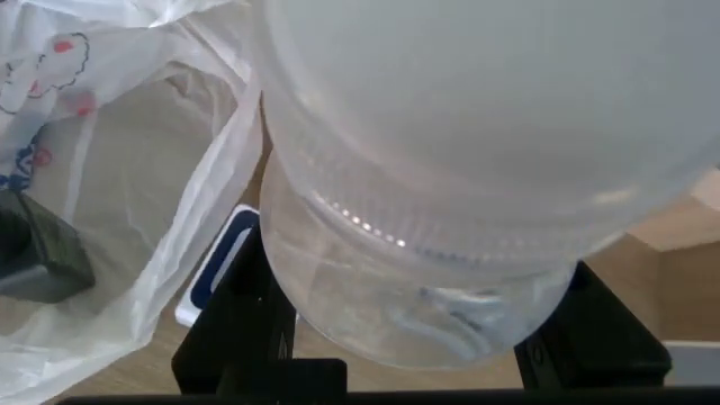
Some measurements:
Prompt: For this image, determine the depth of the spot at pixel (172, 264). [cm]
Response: 28.5 cm

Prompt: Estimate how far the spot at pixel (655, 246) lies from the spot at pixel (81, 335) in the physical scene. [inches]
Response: 26.0 in

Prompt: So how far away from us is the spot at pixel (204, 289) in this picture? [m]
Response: 0.294 m

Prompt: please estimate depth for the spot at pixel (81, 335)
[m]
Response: 0.249 m

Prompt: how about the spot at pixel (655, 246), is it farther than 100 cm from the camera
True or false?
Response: False

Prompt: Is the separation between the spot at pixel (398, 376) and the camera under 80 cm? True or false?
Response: True

